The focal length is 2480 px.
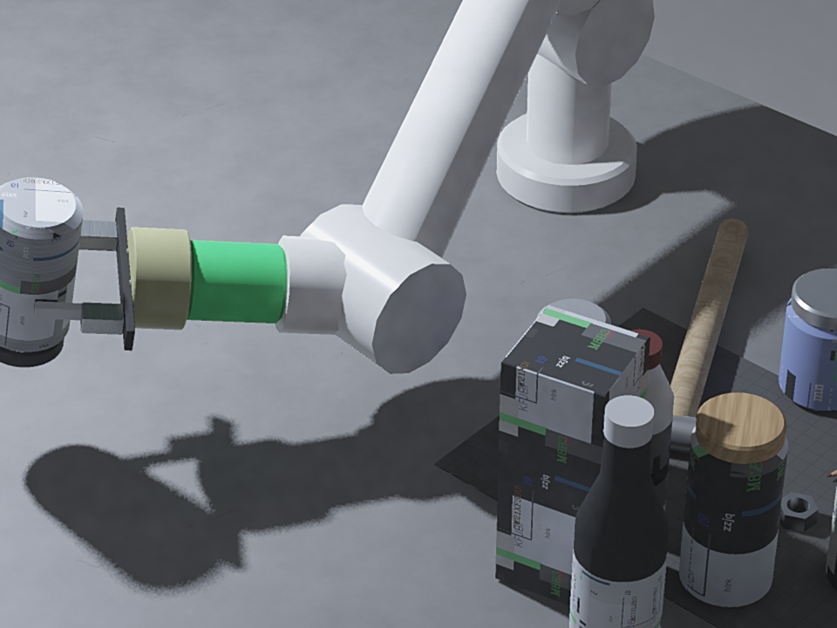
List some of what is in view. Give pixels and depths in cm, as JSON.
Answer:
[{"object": "bottle", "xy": [621, 529], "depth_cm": 155.2}, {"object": "box", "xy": [556, 439], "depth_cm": 163.3}]

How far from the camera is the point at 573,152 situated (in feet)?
6.828

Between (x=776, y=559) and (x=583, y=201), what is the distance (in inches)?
17.32

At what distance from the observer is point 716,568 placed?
5.537 feet

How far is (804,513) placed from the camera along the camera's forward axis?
5.812ft

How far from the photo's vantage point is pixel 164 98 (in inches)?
88.02

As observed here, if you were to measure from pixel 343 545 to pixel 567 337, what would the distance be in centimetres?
24.8

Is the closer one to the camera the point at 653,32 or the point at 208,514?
the point at 208,514

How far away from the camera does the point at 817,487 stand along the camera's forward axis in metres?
1.815

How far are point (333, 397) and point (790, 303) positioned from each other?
1.161 ft

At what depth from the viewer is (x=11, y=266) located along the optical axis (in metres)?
1.715

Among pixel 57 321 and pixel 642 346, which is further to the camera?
pixel 57 321

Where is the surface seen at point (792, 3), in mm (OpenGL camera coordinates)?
(554, 461, -3682)

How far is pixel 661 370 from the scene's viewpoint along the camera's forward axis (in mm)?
1712

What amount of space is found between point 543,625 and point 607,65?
0.529 meters

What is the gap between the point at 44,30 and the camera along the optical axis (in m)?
2.330

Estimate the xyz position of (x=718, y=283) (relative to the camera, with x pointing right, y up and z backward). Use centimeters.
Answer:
(23.8, 2.4, -196.9)

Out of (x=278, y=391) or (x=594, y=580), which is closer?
(x=594, y=580)
